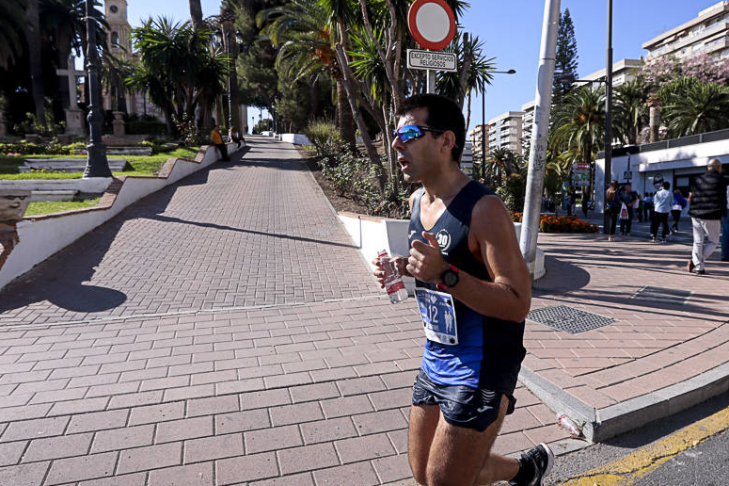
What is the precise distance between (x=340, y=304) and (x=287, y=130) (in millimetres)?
67234

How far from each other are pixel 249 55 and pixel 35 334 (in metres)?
37.2

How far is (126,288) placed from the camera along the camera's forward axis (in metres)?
7.30

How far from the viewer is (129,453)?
3245 millimetres

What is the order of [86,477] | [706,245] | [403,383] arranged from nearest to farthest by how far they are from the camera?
[86,477] < [403,383] < [706,245]

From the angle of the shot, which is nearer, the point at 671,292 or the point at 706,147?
the point at 671,292

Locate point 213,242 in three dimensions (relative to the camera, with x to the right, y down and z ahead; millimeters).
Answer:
(-2871, -1, 10332)

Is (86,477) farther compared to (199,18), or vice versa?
(199,18)

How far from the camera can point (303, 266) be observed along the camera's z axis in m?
8.81

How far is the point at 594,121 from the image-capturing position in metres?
39.6

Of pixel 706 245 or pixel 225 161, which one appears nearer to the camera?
pixel 706 245

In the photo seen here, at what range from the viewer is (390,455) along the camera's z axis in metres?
3.15

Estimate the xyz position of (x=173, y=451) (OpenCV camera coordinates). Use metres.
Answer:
(-1.15, 1.27, 3.25)

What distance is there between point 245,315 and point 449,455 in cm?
468

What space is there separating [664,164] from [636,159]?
3.39 metres

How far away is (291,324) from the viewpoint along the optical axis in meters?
5.81

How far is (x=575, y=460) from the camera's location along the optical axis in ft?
9.99

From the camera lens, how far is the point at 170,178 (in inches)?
724

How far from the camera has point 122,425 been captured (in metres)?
3.58

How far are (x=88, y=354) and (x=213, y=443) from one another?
230 cm

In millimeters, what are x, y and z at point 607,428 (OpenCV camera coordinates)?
(1551, 1180, 3234)

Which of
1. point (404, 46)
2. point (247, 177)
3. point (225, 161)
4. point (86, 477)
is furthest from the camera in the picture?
point (225, 161)

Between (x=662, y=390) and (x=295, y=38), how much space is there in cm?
2073
